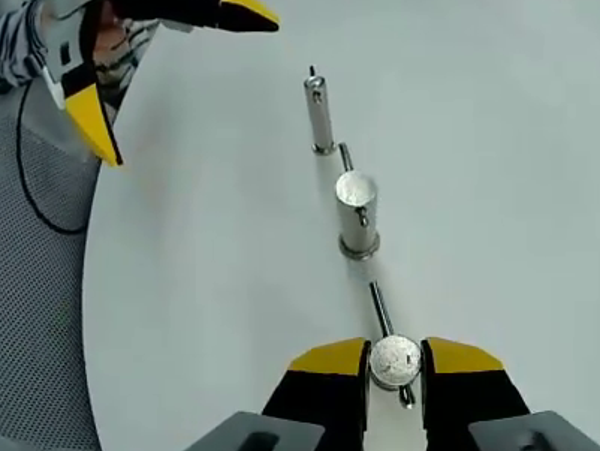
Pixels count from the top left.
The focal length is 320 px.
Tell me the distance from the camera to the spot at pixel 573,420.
~113 millimeters
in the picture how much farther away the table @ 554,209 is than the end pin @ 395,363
~73 millimeters
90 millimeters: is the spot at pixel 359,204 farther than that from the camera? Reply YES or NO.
YES
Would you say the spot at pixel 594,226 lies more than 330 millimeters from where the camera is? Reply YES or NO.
NO
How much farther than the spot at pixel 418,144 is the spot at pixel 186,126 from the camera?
~53 millimeters
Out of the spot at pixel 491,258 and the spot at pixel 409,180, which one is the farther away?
the spot at pixel 409,180
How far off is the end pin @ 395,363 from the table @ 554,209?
~177 millimeters
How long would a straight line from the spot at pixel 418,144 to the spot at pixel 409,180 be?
~35 millimeters
